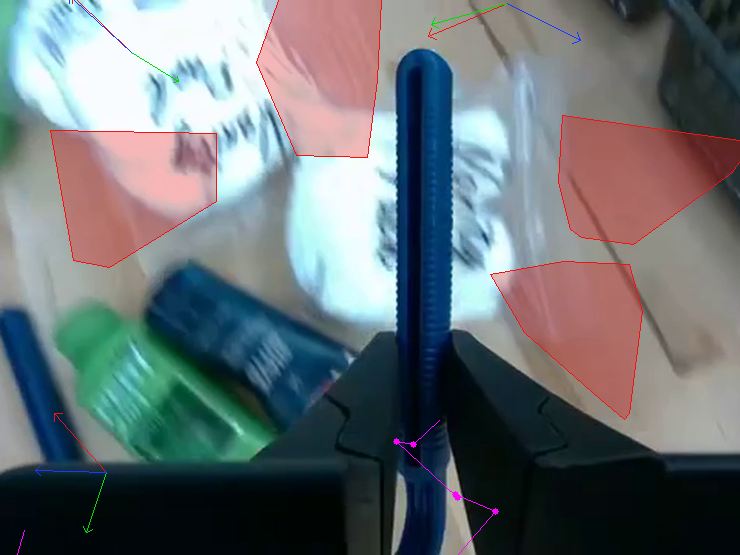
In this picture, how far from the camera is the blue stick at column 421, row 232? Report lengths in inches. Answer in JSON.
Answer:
{"result_in": 3.7}
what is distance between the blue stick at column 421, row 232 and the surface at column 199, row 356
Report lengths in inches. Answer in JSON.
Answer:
{"result_in": 4.2}
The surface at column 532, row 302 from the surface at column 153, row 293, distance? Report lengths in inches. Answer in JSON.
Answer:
{"result_in": 5.2}
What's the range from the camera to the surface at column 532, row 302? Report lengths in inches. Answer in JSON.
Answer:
{"result_in": 6.8}
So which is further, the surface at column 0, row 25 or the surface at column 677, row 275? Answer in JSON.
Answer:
{"result": "surface at column 0, row 25"}
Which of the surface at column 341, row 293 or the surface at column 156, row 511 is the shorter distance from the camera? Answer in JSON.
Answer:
{"result": "surface at column 156, row 511"}
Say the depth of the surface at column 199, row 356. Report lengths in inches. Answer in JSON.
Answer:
{"result_in": 6.7}
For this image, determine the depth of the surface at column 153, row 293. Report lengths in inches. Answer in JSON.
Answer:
{"result_in": 6.9}
